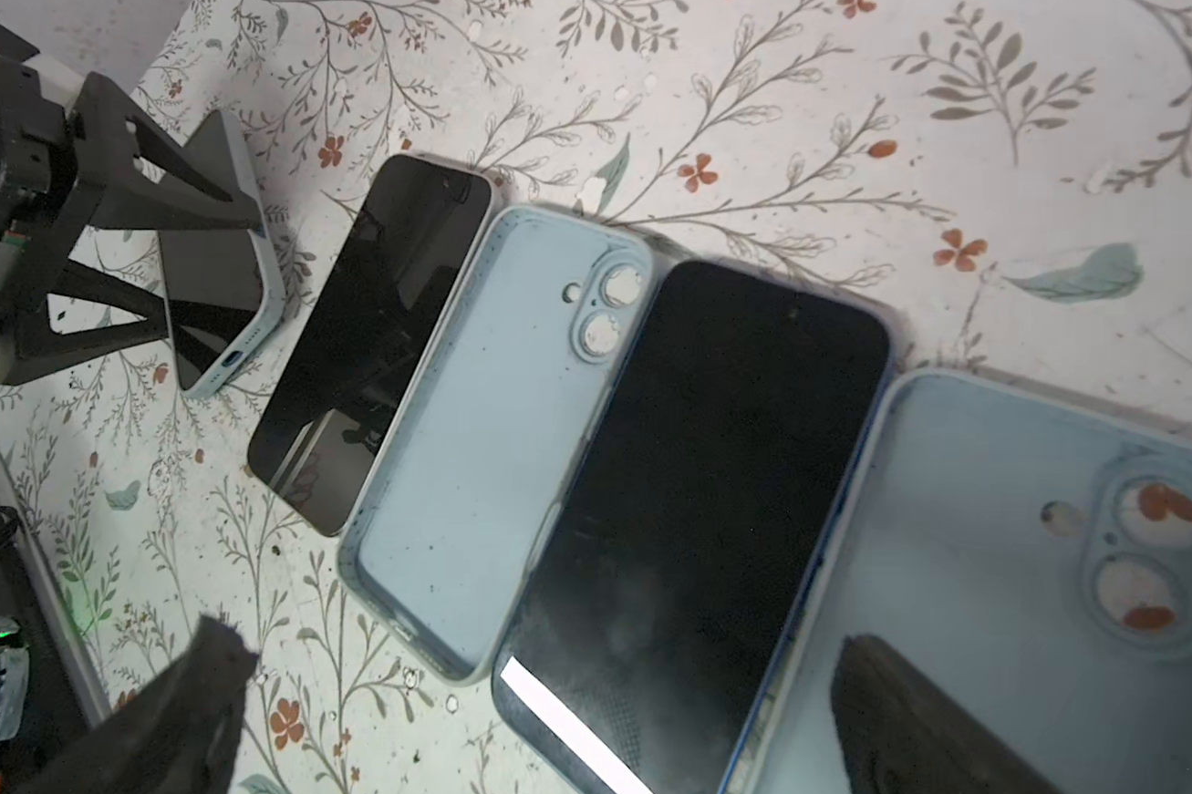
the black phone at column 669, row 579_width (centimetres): 7.1
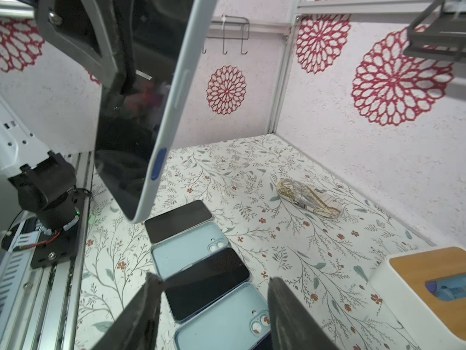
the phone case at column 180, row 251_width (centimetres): 6.8
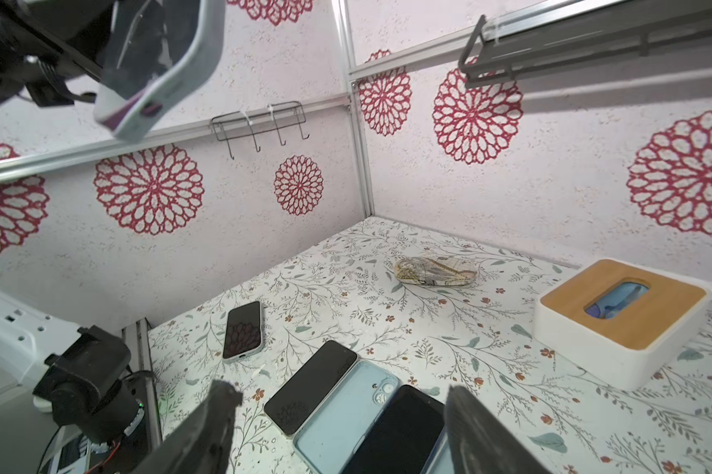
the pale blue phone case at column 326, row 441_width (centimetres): 7.2
